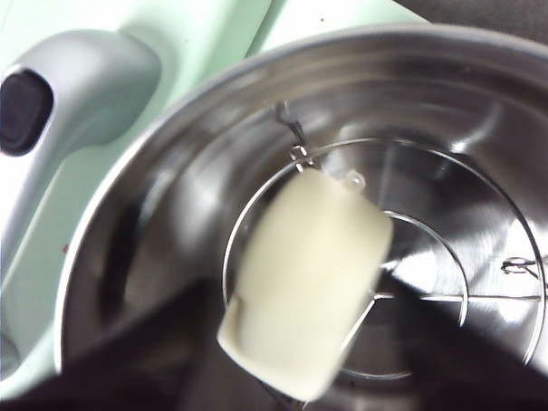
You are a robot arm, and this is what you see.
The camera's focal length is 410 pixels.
<question>If a reach ended at the smooth bun at pixel (303, 285) instead of the small steamer at pixel (395, 141), which way must the arm go to fix it, left or right?</question>
<answer>right</answer>
<question>If the aim is to nudge the smooth bun at pixel (303, 285) so it ends up nearer the small steamer at pixel (395, 141), should the gripper contact the smooth bun at pixel (303, 285) on its left or right side from the camera's perspective?</question>
<answer>left</answer>
